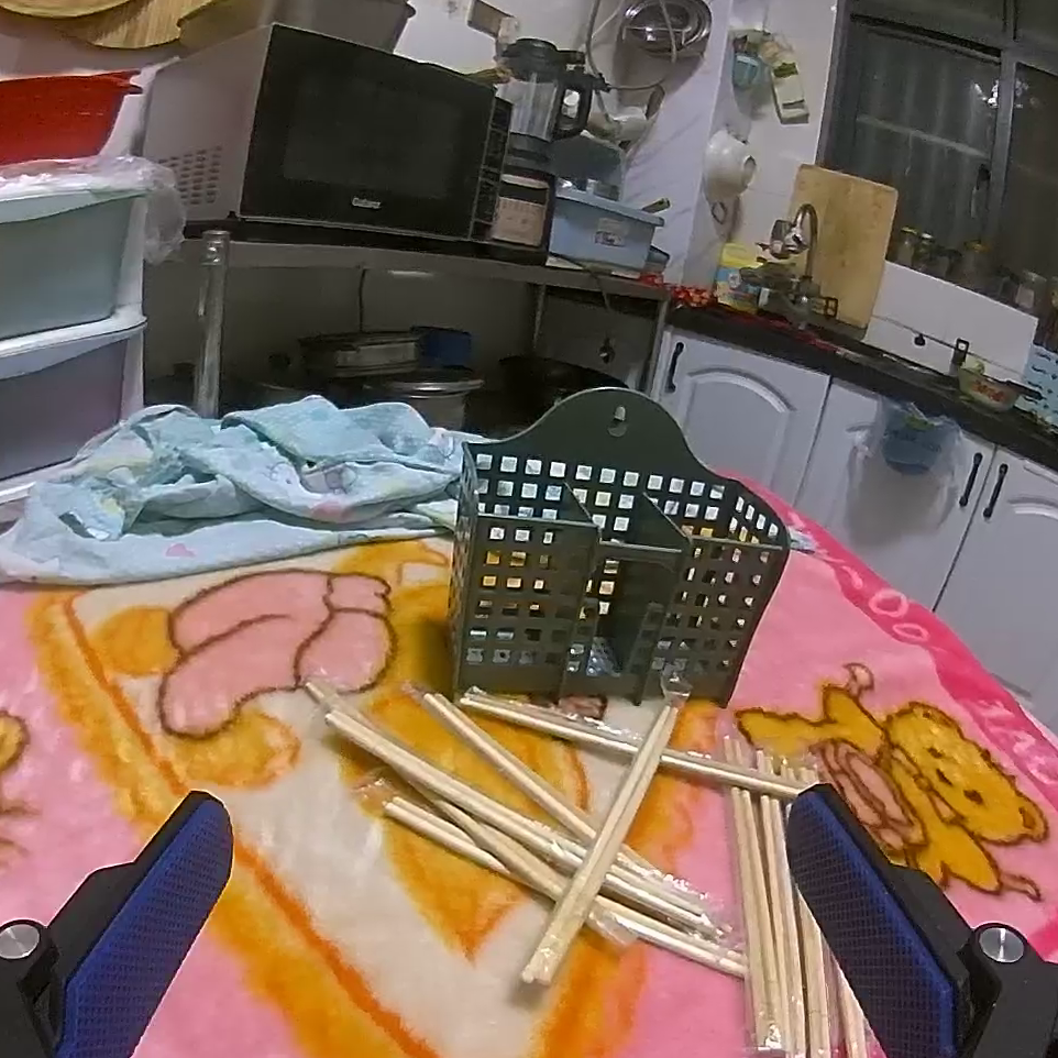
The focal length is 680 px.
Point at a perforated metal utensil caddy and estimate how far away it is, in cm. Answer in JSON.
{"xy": [624, 555], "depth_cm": 33.4}
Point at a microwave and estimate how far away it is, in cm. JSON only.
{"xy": [276, 123], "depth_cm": 59.9}
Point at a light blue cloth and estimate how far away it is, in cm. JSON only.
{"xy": [178, 491], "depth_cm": 44.8}
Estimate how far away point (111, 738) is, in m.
0.29
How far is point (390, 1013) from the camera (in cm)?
20.6
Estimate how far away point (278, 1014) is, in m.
0.20
